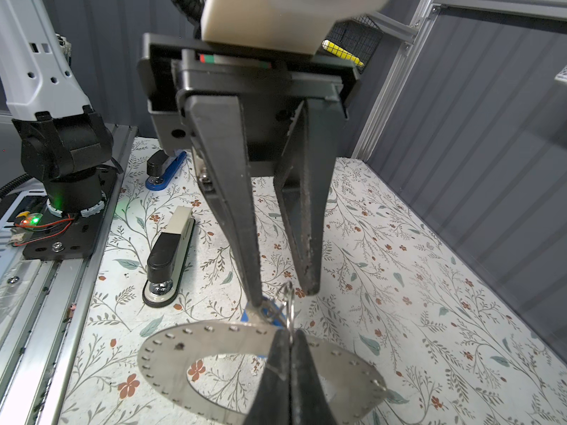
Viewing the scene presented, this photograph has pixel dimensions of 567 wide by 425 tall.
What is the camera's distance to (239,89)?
0.10 meters

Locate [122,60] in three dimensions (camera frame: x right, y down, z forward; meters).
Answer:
(-0.364, -0.325, 0.545)

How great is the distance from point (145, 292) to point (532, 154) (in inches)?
28.57

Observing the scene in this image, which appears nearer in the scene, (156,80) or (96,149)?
(156,80)

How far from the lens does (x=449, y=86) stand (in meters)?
0.61

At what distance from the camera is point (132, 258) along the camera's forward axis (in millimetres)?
354

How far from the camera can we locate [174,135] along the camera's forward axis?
13.6 cm

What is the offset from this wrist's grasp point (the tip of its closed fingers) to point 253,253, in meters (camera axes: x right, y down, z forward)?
(-0.014, -0.033, 0.002)

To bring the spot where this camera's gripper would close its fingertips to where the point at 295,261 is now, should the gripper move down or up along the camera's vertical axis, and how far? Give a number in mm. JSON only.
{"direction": "up", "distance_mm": 24}

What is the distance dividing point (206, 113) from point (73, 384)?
298 mm

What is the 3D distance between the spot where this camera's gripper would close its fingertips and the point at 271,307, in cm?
1.7

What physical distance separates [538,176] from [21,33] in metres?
0.81

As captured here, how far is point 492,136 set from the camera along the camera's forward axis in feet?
1.72

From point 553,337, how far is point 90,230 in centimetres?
83.1

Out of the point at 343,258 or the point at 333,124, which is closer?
the point at 333,124

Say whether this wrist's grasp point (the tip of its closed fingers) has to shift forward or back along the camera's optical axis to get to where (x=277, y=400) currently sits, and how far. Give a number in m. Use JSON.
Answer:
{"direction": "back", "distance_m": 0.033}

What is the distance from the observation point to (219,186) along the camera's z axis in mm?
95

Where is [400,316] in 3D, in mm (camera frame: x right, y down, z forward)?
(196, 162, 395)

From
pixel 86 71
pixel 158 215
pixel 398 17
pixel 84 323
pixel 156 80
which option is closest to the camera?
pixel 156 80

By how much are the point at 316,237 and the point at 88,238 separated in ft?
1.25

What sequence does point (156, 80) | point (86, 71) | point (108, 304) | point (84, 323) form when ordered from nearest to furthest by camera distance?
point (156, 80), point (84, 323), point (108, 304), point (86, 71)

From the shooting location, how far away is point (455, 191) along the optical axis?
605 mm

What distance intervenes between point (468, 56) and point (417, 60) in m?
0.15

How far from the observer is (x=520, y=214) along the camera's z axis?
48.6cm

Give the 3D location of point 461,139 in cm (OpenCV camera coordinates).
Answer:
(45.1, -17.3, 58.6)

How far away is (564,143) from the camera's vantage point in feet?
1.39
